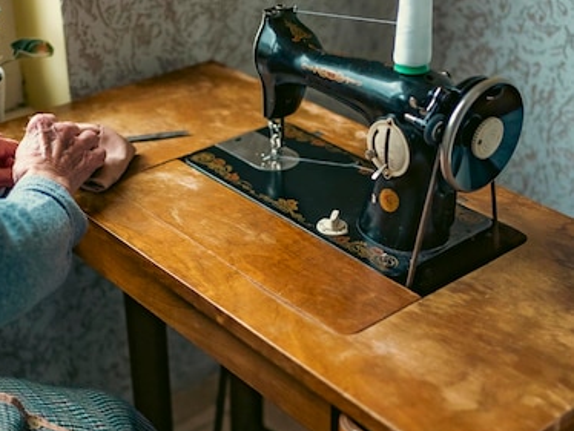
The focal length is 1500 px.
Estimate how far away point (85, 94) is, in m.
2.414
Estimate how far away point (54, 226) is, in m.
1.826
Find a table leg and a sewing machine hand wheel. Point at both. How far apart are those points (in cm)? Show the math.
Table leg: pixel (149, 367), depth ≈ 234.3 cm
Sewing machine hand wheel: pixel (481, 134), depth ≈ 180.6 cm
Offset in the image plane ≈ 54.4 cm
Depth offset = 234.3 − 180.6 = 53.7 cm
Straight-line distance = √(offset in the image plane² + depth offset²) = √(54.4² + 53.7²) = 76.4 cm
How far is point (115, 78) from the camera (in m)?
2.443
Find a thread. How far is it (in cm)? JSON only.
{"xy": [415, 13], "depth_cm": 182.2}
